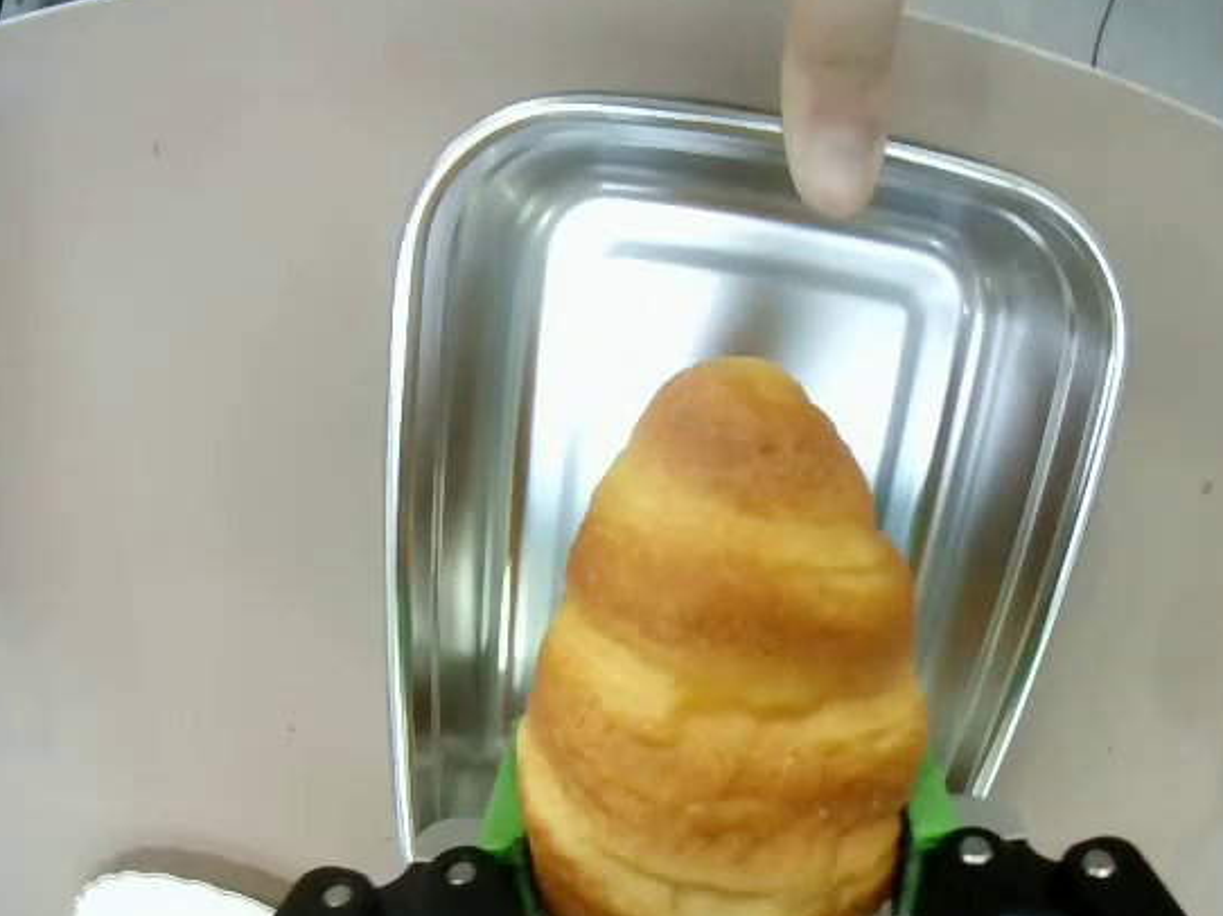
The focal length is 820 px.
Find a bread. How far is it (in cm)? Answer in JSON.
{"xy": [723, 736], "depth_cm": 9.3}
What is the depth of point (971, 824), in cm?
10.7
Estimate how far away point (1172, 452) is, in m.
0.188
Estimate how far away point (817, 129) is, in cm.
10.9
